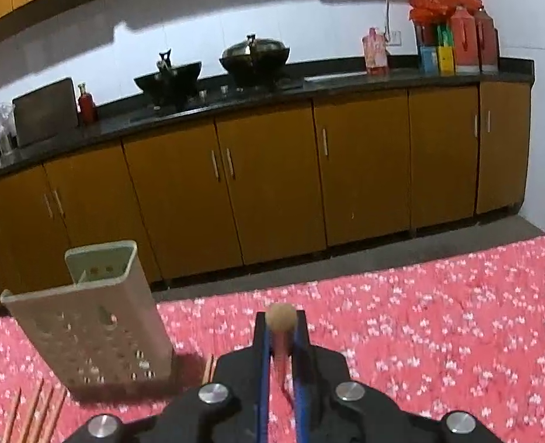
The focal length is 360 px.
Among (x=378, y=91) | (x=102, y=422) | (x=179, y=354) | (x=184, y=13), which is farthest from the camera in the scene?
(x=184, y=13)

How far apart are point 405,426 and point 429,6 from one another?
2087 mm

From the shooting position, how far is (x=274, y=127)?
135.3 centimetres

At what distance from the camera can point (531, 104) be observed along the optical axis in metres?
1.411

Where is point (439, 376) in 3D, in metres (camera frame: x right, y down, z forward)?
(0.155, 0.142, 0.284)

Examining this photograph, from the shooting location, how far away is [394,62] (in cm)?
180.3

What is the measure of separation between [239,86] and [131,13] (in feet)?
2.509

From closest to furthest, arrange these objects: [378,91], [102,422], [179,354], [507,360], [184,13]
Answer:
[102,422], [507,360], [179,354], [378,91], [184,13]

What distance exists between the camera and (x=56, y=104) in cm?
164.4

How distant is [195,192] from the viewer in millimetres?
1418

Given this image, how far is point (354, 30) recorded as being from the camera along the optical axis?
1727 mm

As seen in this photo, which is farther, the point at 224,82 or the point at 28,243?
the point at 224,82

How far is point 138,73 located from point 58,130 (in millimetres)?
546

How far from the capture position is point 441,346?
1.040 ft

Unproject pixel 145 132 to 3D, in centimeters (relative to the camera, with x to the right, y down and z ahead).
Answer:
(-49.1, -34.4, 129.7)

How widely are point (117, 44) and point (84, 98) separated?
13.23 inches

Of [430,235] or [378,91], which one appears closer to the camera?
[378,91]

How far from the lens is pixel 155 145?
51.95 inches

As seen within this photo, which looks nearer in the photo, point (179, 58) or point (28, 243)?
point (28, 243)

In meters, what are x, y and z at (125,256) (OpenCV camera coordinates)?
(-0.129, 0.030, 0.295)

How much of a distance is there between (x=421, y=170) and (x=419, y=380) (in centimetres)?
137.4

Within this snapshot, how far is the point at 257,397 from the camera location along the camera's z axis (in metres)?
0.076

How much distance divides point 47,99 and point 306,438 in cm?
212.6
